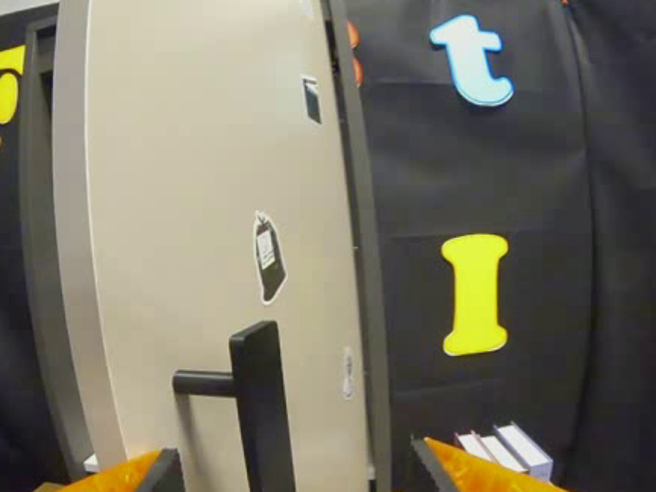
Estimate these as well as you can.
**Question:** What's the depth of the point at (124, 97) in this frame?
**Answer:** 144mm

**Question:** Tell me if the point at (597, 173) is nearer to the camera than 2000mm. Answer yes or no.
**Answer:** yes

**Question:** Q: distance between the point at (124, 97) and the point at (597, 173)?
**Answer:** 1121mm

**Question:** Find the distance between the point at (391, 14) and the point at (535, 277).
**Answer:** 767mm

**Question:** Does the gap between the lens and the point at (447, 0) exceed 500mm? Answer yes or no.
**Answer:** yes

